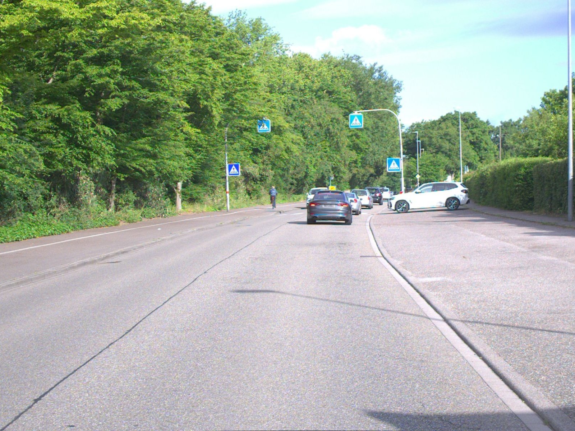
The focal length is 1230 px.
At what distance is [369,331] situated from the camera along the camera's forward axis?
42.9 ft

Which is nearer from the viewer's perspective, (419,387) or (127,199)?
(419,387)

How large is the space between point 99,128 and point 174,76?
13.5 ft

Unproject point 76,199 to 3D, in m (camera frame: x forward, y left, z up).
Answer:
(48.86, 8.38, 0.64)

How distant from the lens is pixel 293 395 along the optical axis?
9.23m

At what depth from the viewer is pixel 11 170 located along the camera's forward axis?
117ft

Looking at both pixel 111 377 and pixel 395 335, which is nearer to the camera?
pixel 111 377

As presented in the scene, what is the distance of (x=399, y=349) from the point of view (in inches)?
459

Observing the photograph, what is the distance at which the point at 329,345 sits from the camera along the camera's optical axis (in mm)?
12021

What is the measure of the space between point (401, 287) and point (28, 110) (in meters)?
24.6

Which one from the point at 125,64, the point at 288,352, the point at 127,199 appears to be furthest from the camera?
the point at 127,199

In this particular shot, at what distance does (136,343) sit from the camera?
41.2 ft

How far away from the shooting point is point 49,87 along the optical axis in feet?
147

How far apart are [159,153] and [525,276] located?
139 feet

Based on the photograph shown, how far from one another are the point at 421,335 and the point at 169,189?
58241 millimetres

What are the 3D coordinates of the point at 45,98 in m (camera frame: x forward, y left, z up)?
(41.48, 8.14, 3.91)

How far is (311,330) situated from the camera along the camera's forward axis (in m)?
13.4

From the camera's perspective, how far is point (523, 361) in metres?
10.6

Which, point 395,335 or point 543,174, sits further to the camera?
point 543,174

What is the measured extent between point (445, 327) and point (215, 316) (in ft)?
9.53

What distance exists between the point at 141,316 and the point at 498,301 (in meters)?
4.54

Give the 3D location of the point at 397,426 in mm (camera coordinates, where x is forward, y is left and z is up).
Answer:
(8072, -720, -1375)

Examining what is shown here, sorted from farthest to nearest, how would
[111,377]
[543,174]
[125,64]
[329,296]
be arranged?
[543,174]
[125,64]
[329,296]
[111,377]
